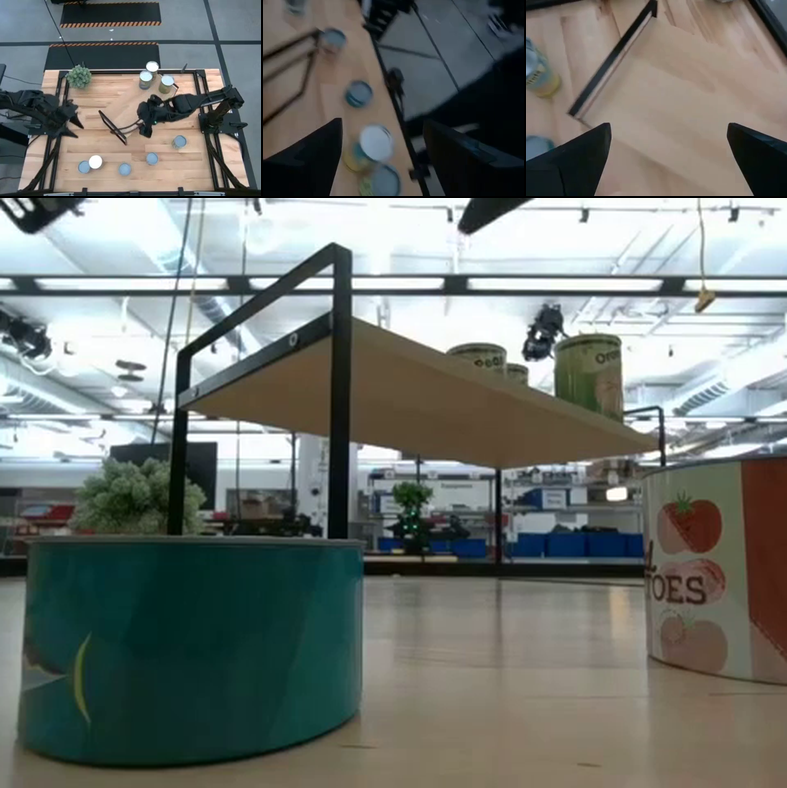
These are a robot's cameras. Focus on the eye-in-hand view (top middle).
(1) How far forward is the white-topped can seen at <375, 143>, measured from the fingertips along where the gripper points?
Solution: 16 centimeters.
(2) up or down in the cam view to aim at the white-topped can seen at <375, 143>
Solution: Down.
